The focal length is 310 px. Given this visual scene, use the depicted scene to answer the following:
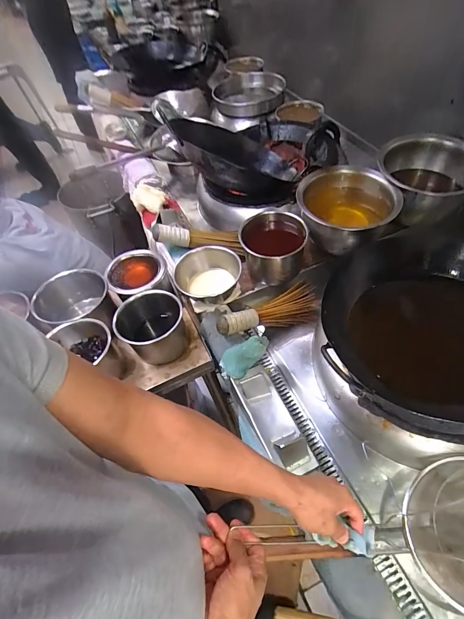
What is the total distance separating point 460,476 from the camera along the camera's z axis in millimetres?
467

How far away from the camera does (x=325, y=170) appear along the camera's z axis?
940 millimetres

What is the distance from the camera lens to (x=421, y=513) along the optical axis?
1.475 feet

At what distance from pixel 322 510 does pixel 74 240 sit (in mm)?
1144

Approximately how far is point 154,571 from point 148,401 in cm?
16.5

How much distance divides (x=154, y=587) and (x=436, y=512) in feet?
1.605

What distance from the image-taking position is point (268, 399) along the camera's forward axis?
0.630 m

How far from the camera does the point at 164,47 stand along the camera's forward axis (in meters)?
2.140

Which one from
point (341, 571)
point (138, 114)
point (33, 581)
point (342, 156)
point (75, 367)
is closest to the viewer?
point (33, 581)

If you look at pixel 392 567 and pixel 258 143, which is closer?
pixel 392 567

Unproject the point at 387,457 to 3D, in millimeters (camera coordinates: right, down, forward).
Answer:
(332, 316, 581)

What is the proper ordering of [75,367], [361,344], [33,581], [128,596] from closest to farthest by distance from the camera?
1. [33,581]
2. [128,596]
3. [75,367]
4. [361,344]

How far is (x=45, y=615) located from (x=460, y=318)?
80.6 centimetres

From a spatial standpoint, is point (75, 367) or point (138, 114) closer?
point (75, 367)

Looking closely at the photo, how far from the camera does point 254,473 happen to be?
37.7cm

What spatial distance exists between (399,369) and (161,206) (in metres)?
0.884

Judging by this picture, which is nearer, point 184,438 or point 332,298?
point 184,438

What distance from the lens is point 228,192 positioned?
1091 mm

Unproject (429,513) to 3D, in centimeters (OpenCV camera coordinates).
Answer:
(34.1, 35.3, 44.6)

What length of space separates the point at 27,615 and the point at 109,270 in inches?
30.00

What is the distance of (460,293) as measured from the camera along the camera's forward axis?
25.79 inches

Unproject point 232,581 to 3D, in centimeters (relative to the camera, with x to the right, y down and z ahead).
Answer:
(0.1, 32.8, 32.6)

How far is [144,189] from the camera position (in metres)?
1.136
